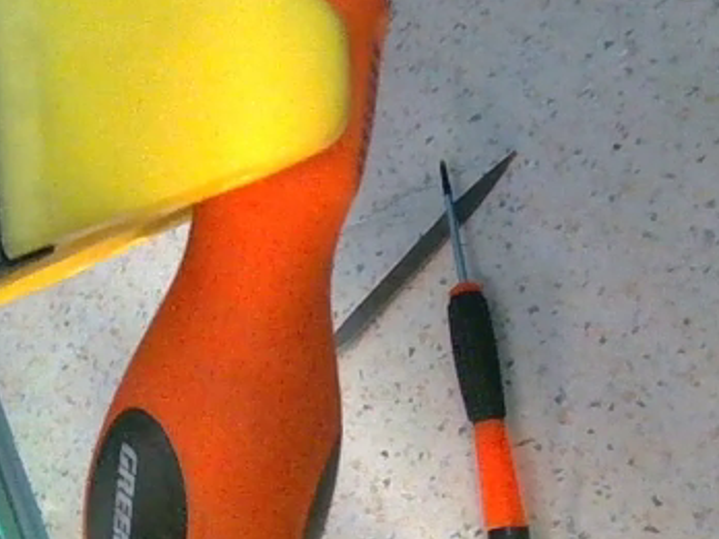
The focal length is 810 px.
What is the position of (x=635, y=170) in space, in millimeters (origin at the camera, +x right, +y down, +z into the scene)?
(84, -30, 255)

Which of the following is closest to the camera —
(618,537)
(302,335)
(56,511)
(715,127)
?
(302,335)

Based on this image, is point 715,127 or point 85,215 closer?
point 85,215

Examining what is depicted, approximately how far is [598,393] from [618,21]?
125 millimetres

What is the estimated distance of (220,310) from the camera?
89 millimetres

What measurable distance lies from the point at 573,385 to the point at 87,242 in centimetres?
19.3

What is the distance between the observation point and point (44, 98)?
0.068m

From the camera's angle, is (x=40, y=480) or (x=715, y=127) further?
(x=40, y=480)

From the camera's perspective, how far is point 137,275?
373mm

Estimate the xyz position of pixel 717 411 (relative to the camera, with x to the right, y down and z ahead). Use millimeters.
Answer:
(94, 38, 219)

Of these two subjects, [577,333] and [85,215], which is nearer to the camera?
[85,215]

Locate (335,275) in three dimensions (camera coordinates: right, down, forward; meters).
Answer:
(-0.009, 0.002, 0.307)

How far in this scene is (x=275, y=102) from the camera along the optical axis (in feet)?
0.273

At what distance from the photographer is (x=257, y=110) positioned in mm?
82

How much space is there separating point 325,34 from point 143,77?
22 mm

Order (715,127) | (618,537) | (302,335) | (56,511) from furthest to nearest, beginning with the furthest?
(56,511) > (715,127) > (618,537) > (302,335)

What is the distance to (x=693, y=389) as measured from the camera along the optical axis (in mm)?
225

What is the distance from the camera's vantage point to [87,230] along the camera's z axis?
0.072 metres

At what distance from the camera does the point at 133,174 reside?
74 millimetres

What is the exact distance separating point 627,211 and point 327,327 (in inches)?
7.09

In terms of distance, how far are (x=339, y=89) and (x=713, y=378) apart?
0.566 feet

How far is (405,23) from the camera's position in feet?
1.083
